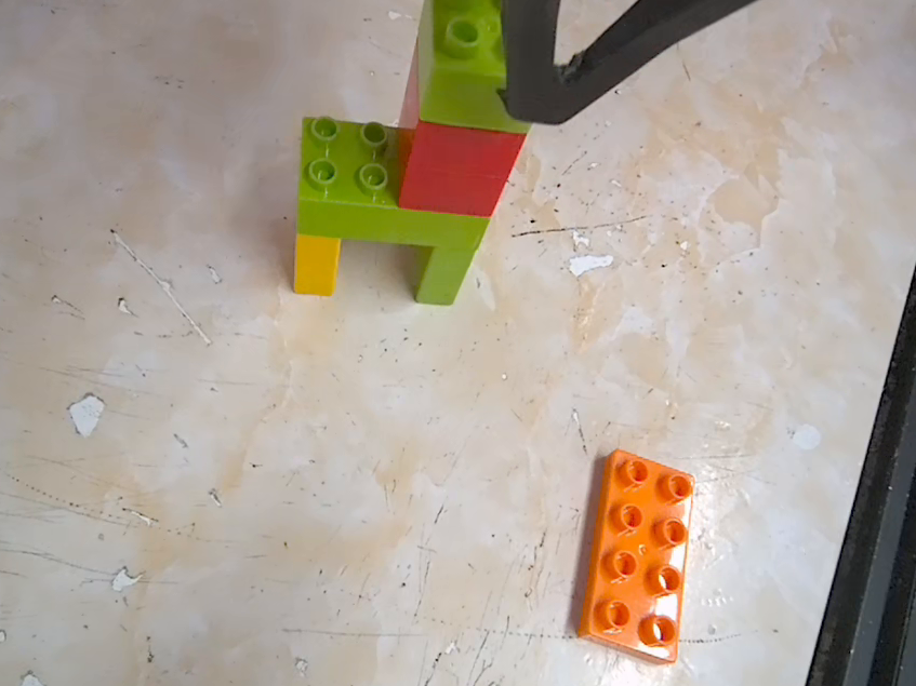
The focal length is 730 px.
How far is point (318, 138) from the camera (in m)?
0.233
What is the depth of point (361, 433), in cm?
26.2
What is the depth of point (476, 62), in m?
0.185
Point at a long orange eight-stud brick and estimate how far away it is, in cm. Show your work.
Position in the image: (640, 550)
Edge pixels: (627, 651), (653, 462)
Apparent size = sqrt((653 - 627)^2 + (651 - 462)^2) = 191 px
Real size: about 6.3 cm
Depth = focal length * real size / apparent size = 730 * 6.3 / 191 = 24.1 cm
